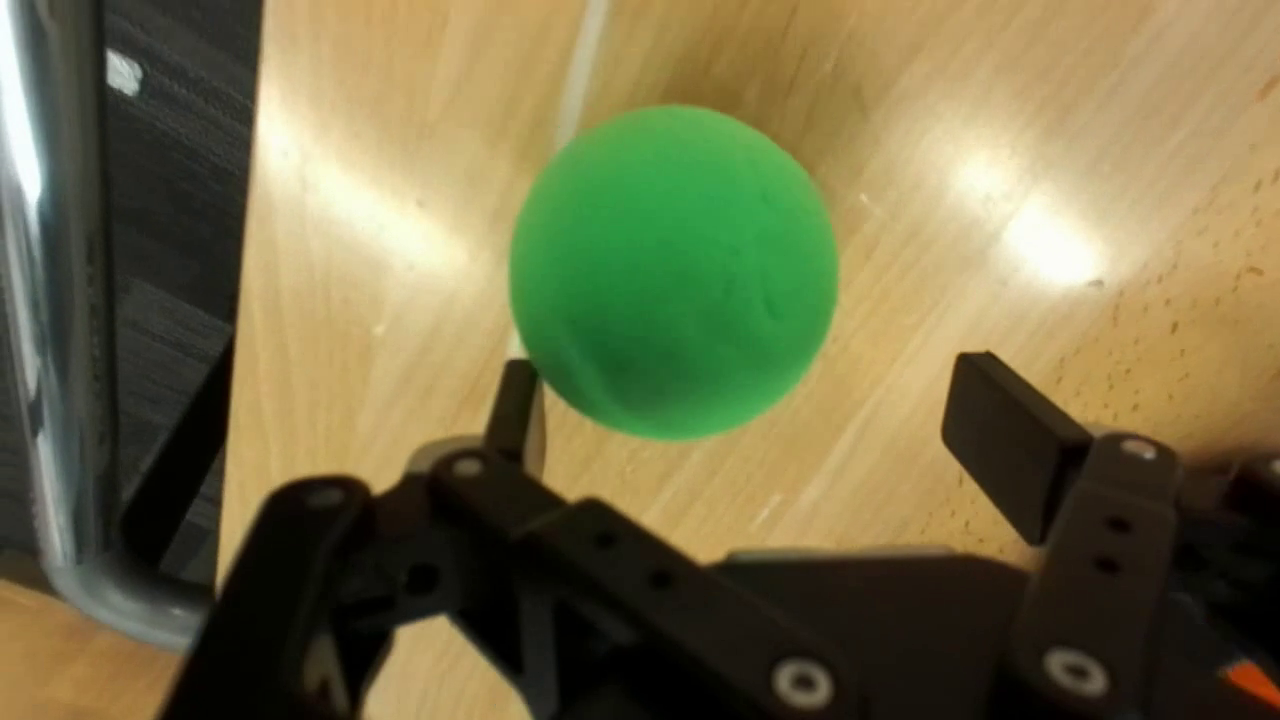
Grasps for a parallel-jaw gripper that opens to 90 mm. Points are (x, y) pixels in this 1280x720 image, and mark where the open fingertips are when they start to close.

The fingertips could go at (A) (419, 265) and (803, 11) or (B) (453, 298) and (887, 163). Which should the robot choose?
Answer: B

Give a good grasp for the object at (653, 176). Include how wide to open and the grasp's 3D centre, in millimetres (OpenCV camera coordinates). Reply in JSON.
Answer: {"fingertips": [[465, 288], [878, 208]], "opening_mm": 83, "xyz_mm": [5, -23, 146]}

